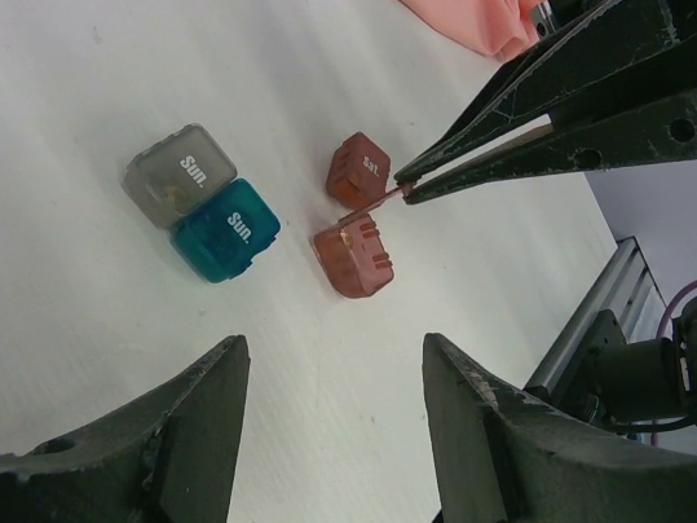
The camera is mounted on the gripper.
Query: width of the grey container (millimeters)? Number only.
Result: 27
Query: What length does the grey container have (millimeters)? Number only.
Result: 40
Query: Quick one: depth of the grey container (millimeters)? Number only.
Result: 190
